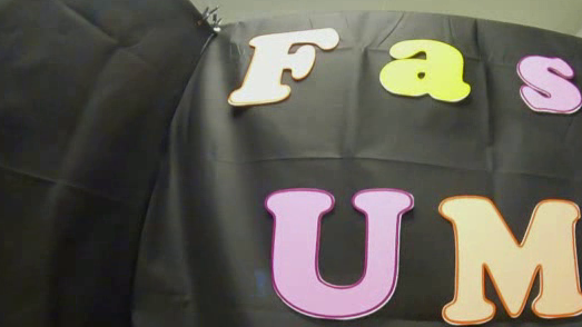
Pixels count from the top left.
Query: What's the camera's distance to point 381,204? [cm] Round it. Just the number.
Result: 68
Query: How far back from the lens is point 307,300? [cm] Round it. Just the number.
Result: 64
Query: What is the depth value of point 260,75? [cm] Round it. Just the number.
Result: 92
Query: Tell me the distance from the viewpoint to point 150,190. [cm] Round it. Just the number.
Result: 82
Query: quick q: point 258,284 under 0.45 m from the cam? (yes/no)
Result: No.
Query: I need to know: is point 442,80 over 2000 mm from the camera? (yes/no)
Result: No.
